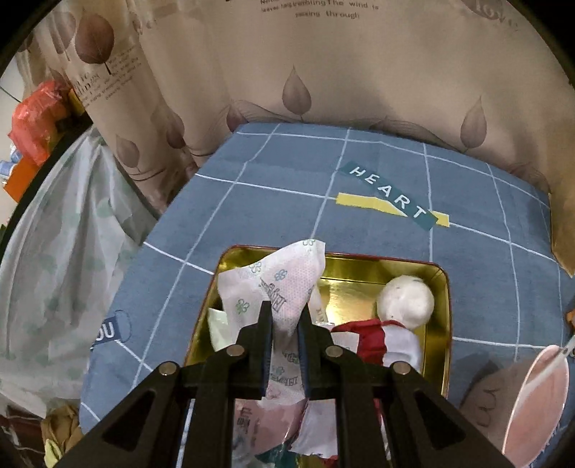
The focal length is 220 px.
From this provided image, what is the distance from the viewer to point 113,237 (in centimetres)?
47.2

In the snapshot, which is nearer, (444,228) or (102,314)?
(444,228)

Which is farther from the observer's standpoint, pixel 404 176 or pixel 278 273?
pixel 404 176

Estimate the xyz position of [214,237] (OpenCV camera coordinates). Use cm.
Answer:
(-7.9, -1.2, 24.3)

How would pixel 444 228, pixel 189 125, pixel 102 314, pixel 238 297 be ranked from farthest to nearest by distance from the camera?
pixel 102 314 → pixel 189 125 → pixel 444 228 → pixel 238 297

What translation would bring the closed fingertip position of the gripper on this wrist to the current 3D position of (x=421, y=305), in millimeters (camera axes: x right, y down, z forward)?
(101, 7, 4)

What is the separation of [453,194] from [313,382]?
10.86 inches

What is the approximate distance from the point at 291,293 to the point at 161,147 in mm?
521

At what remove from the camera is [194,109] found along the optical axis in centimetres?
33.4

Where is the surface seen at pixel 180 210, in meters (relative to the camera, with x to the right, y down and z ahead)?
(-0.137, -0.050, 0.268)

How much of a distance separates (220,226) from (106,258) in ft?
1.604

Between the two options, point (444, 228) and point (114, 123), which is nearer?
point (444, 228)

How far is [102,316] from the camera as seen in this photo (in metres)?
0.496

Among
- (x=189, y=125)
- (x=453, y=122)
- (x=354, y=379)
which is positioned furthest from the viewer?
(x=189, y=125)

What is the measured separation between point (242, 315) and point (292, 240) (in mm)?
114

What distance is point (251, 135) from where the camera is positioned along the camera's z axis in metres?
0.343

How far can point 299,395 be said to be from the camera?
10.8cm

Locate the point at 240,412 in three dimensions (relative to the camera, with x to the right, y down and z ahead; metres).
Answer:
(-0.027, 0.102, 0.109)

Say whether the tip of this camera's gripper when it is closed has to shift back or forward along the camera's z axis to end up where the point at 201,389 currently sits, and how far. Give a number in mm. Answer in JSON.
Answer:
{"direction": "back", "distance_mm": 74}

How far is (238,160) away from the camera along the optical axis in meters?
0.309

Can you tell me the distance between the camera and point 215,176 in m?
0.295

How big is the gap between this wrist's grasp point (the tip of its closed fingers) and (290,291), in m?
0.014

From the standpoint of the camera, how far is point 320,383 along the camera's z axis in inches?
2.58

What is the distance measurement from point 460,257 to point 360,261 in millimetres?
128

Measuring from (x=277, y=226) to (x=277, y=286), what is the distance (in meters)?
0.120

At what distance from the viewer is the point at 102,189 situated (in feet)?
1.404

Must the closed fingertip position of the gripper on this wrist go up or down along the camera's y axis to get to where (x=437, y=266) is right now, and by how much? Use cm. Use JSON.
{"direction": "up", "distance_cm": 2.1}
